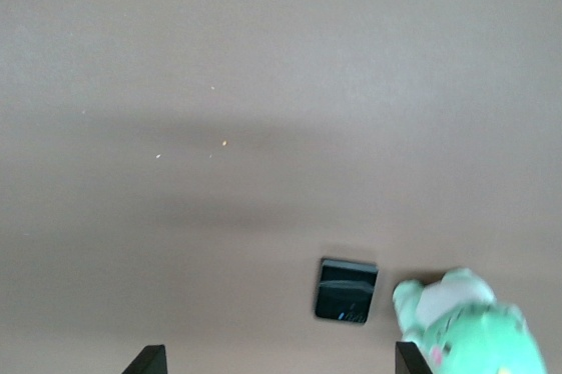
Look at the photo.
**check: width of the phone at 345,290 < 100 millimeters? Reply YES or NO.**
YES

**Find the distance between the phone at 345,290 and the camera. Answer in mm. No need to be exact. Number only.**
495

